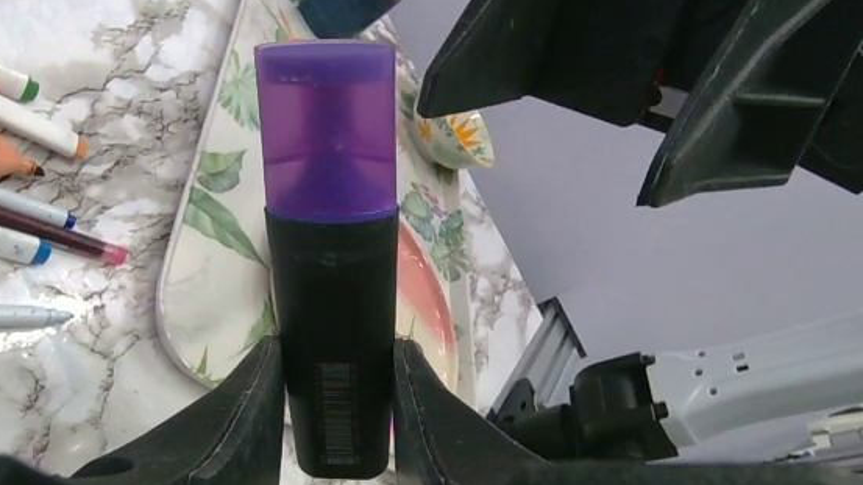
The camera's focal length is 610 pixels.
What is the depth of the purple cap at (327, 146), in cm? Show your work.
Physical span ~ 3.2 cm
Edges: (324, 43), (330, 222)
Apparent span = sqrt((330 - 324)**2 + (222 - 43)**2) = 179 px
Distance from the camera = focal length * physical span / apparent span = 610 * 3.2 / 179 = 10.9 cm
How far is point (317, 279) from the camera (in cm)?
12.4
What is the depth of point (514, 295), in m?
0.738
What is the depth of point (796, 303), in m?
0.695
